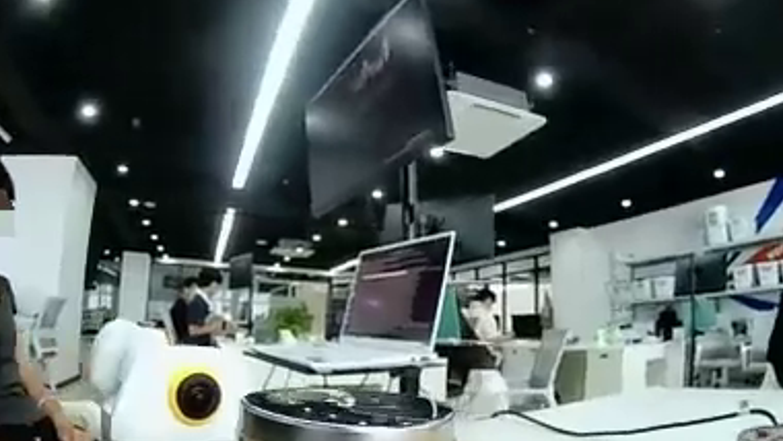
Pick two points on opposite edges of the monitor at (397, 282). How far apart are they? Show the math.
Physical span ≈ 20.7 cm
Edge pixels: (389, 338), (404, 244)
Apparent span = sqrt((404 - 389)^2 + (338 - 244)^2) = 95 px
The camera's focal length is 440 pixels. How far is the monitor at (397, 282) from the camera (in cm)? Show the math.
Distance = focal length * physical span / apparent span = 440 * 20.7 / 95 = 95.9 cm
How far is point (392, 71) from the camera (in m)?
0.821
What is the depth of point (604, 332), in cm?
340.2
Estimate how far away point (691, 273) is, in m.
2.766
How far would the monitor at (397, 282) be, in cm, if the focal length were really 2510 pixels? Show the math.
Distance = focal length * physical span / apparent span = 2510 * 20.7 / 95 = 546.9 cm
